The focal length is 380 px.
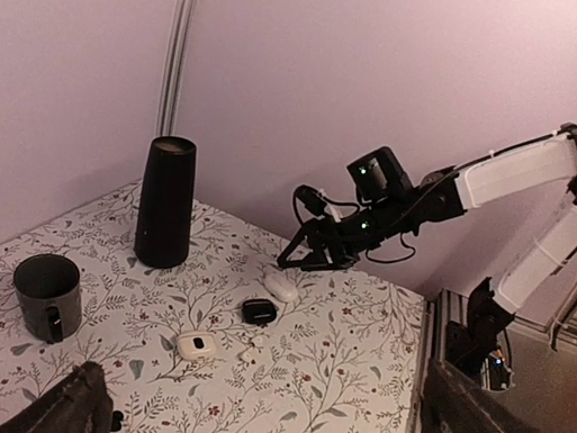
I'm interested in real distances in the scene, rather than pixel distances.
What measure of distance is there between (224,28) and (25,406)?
772 millimetres

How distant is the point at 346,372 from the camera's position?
0.53 m

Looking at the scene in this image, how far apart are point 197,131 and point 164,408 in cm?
63.4

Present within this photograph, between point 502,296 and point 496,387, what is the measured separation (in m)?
0.19

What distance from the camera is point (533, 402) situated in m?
0.53

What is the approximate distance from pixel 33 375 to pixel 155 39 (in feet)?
2.22

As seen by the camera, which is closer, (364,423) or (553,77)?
(364,423)

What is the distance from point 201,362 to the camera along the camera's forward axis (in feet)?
1.59

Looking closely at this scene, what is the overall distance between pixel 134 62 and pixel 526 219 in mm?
855

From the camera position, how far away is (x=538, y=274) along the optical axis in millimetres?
474

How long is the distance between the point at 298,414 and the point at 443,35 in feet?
2.16

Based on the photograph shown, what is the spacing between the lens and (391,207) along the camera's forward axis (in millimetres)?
535

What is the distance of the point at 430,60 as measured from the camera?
0.63 m

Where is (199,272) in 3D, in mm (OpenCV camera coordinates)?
(-153, 98, 648)

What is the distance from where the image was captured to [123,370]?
1.420 ft

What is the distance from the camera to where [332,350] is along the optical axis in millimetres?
567

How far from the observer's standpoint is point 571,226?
16.86 inches

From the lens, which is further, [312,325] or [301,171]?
[301,171]

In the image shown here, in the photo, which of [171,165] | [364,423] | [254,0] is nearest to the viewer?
[364,423]

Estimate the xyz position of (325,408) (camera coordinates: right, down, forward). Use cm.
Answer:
(5.2, 25.6, 46.8)

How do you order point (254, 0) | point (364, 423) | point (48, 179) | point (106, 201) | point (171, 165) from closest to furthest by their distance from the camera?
point (364, 423)
point (171, 165)
point (48, 179)
point (254, 0)
point (106, 201)

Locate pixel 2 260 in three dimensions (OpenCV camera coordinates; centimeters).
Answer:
(-47.1, 8.1, 51.2)
